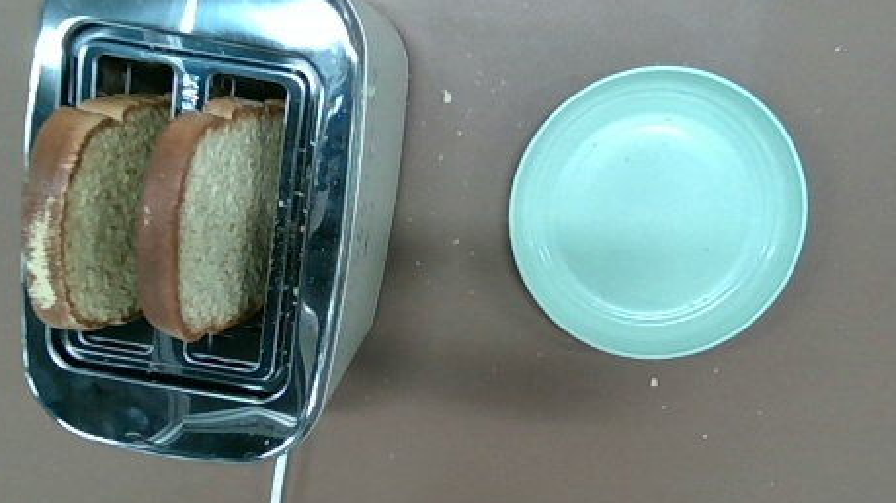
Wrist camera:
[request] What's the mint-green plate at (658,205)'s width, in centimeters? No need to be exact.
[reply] Approximately 20 centimeters
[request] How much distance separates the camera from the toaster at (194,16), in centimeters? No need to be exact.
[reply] Approximately 33 centimeters
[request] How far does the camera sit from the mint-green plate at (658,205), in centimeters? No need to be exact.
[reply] Approximately 52 centimeters
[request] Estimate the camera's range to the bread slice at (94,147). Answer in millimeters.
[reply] Approximately 314 millimeters
